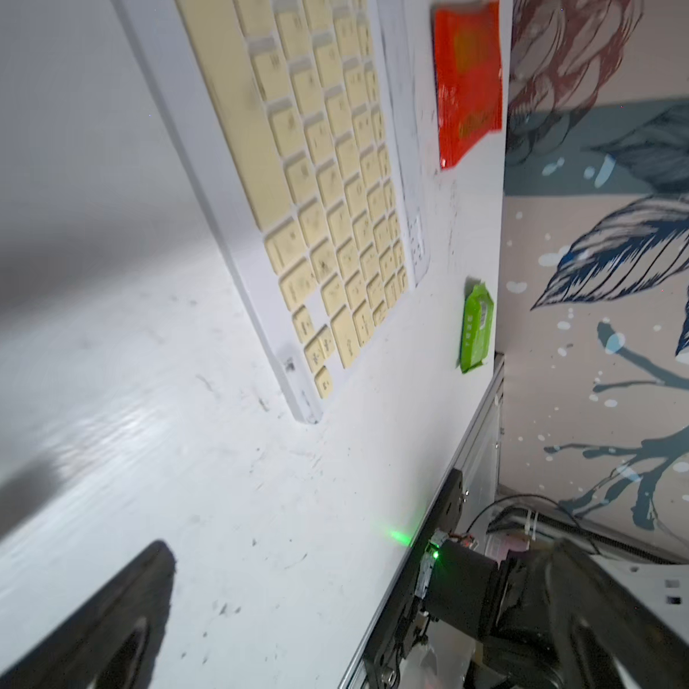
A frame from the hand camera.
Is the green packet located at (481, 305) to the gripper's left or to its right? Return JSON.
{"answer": "right"}
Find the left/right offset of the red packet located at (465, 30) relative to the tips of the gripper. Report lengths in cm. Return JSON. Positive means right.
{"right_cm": 6.9}
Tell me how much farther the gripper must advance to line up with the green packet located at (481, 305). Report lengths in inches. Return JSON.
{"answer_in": 11.1}
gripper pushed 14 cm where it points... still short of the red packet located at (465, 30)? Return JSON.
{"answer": true}
